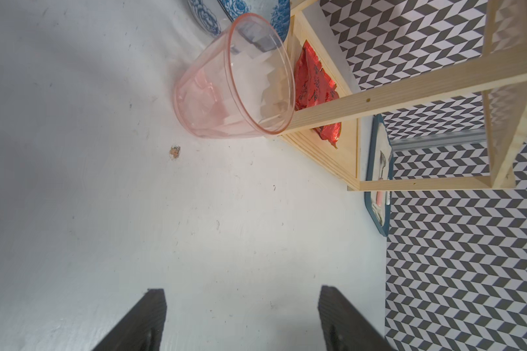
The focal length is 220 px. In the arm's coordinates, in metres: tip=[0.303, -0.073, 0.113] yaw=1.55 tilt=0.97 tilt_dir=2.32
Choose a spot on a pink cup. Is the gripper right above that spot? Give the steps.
Pink cup: pixel (234, 92)
Where the gripper would land: (136, 256)
Error right in the image ≈ 0.016 m
Error up in the image ≈ 0.095 m
Image right, in the arm's axes = (cos(yaw), sin(yaw)) = (cos(1.55), sin(1.55)) = (0.021, 1.000)
Image up, in the arm's axes = (-sin(yaw), cos(yaw)) = (-1.000, 0.021)
Move = error right × image right + error up × image up = 0.016 × (0.021, 1.000) + 0.095 × (-1.000, 0.021) = (-0.095, 0.018) m
Target = tip + move = (0.303, -0.073) + (-0.095, 0.018) = (0.208, -0.055) m
Length of the move = √((-0.095)² + 0.018²) = 0.097 m
Lined up (within 0.02 m)? 0.097 ≥ 0.02, so no
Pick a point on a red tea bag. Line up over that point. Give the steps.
Red tea bag: pixel (315, 83)
Where the gripper would land: (136, 256)
Error right in the image ≈ 0.196 m
Error up in the image ≈ 0.181 m
Image right, in the arm's axes = (cos(yaw), sin(yaw)) = (cos(1.55), sin(1.55)) = (0.021, 1.000)
Image up, in the arm's axes = (-sin(yaw), cos(yaw)) = (-1.000, 0.021)
Move = error right × image right + error up × image up = 0.196 × (0.021, 1.000) + 0.181 × (-1.000, 0.021) = (-0.177, 0.200) m
Target = tip + move = (0.303, -0.073) + (-0.177, 0.200) = (0.126, 0.127) m
Length of the move = √((-0.177)² + 0.200²) = 0.267 m
Already lined up (within 0.02 m)? 0.267 ≥ 0.02, so no
